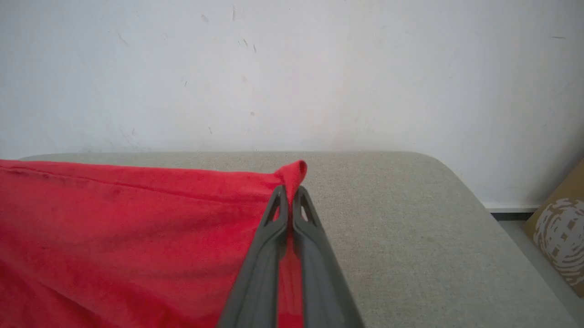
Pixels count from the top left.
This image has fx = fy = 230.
<question>Please verify whether the lens is less than 20 centimeters from the spot at pixel (353, 278). Yes or no?</question>
<answer>no</answer>
<question>In this picture, how far from the camera is the spot at pixel (378, 157)? Reply in plain English.</question>
<answer>The camera depth at the spot at pixel (378, 157) is 48.7 centimeters.</answer>
<question>Which is further off, the spot at pixel (383, 14) or the spot at pixel (496, 82)? Reply in plain English.</question>
<answer>Measured from the camera, the farther of the spot at pixel (383, 14) and the spot at pixel (496, 82) is the spot at pixel (496, 82).</answer>
<question>Camera-to-spot at pixel (94, 95) range? Reply in plain English.</question>
<answer>Relative to the camera, the spot at pixel (94, 95) sits at a depth of 57.5 centimeters.</answer>
<question>The spot at pixel (330, 40) closer than the spot at pixel (148, 130)? Yes or no?</question>
<answer>yes</answer>
